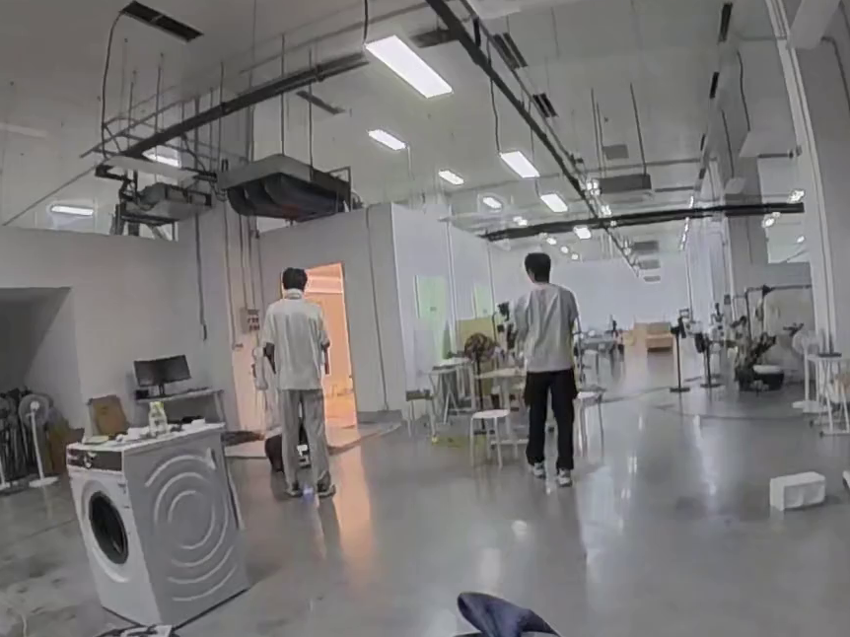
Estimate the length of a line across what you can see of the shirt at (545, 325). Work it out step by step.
Actual span ~ 65.0 cm
Endpoints: (545, 283), (545, 372)
Span in the image = 372 - 283 = 89 px
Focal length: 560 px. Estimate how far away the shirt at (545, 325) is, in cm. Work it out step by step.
Distance = focal length * actual span / span in the image = 560 * 65.0 / 89 = 409.0 cm
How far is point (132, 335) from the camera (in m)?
6.214
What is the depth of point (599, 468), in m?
4.454
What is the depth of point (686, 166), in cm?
728.7
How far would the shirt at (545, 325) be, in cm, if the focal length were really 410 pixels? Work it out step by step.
Distance = focal length * actual span / span in the image = 410 * 65.0 / 89 = 299.4 cm
